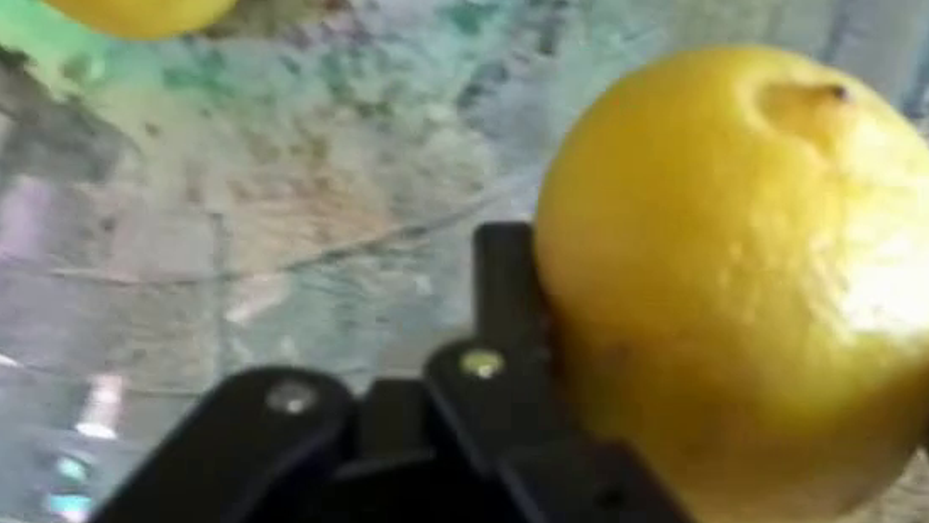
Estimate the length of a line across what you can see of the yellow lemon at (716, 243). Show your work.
Actual size ~ 5.3 cm
Endpoints: (582, 116), (924, 441)
Size in the image = sqrt((924 - 582)**2 + (441 - 116)**2) = 472 px
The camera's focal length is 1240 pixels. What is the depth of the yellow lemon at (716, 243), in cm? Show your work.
Depth = focal length * actual size / size in the image = 1240 * 5.3 / 472 = 13.9 cm
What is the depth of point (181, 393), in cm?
29.0
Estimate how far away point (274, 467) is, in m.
0.106
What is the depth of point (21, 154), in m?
0.329
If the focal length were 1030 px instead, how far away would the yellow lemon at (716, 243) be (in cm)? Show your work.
Depth = focal length * actual size / size in the image = 1030 * 5.3 / 472 = 11.6 cm
